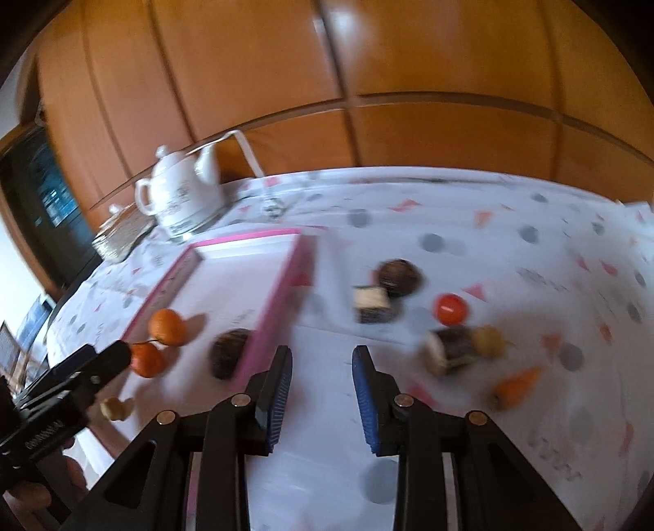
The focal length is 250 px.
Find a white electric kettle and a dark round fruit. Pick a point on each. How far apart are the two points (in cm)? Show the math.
White electric kettle: at (180, 196), depth ≈ 39.1 cm
Dark round fruit: at (399, 277), depth ≈ 22.2 cm
Offset across the image ≈ 36.6 cm
Depth offset = 39.1 − 22.2 = 16.9 cm
Total distance = √(offset across the image² + depth offset²) = √(36.6² + 16.9²) = 40.3 cm
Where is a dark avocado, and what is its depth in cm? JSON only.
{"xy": [228, 353], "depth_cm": 18.1}
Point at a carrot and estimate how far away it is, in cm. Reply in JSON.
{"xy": [515, 386], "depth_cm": 12.6}
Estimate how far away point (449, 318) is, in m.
0.187
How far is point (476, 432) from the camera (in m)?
0.054
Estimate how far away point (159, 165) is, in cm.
37.9
